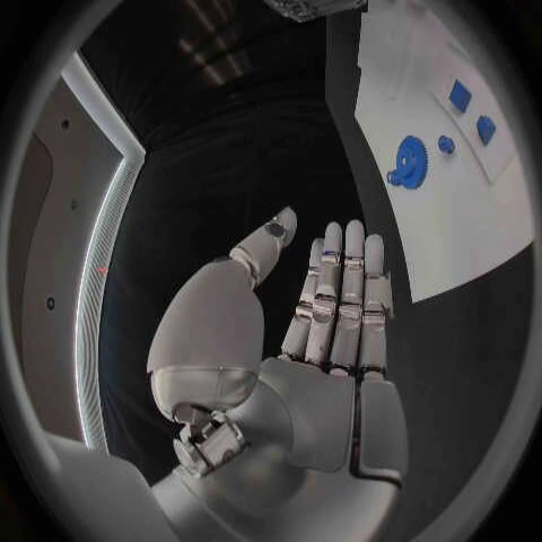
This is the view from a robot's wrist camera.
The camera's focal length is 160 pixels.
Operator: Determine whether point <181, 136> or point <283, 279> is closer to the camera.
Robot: point <283, 279>
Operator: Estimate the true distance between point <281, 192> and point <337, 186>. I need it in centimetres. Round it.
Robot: 27 centimeters
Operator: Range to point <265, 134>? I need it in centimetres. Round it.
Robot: 80 centimeters
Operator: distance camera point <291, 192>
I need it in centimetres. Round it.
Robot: 70 centimeters
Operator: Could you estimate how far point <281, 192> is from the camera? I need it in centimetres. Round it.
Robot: 71 centimeters
